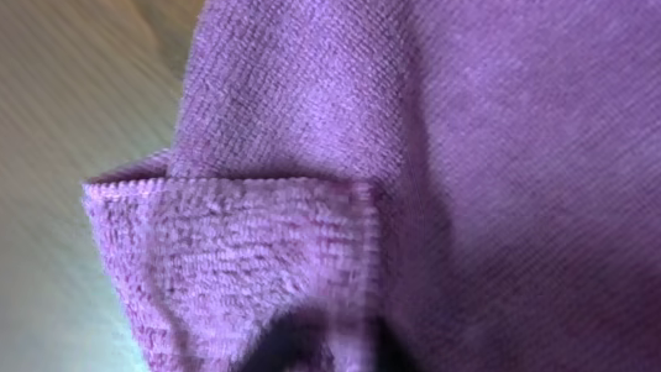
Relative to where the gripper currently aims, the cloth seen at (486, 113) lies 3.8 cm to the right and 5.0 cm up.
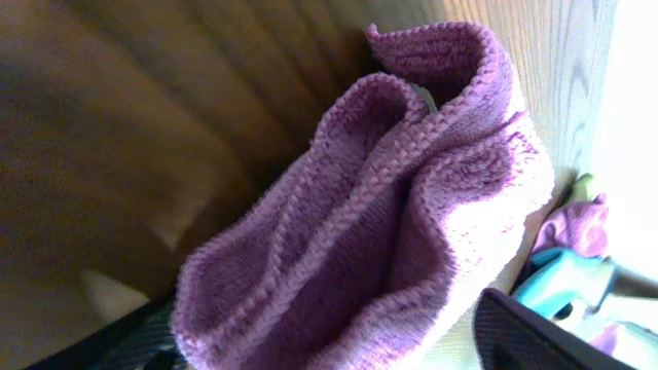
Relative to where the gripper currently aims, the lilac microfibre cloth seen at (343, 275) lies 0.4 cm to the right and 1.8 cm up.
